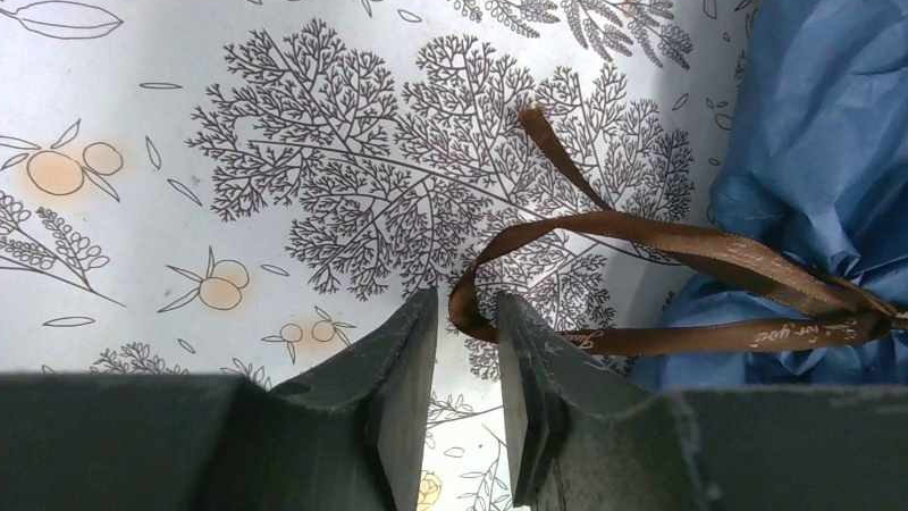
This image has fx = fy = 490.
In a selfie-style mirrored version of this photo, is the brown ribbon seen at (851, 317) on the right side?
No
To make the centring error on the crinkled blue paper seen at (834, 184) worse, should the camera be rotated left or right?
Left
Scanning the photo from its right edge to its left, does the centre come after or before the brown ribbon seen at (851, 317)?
After
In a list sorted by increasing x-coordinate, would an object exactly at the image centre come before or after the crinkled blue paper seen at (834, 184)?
Before
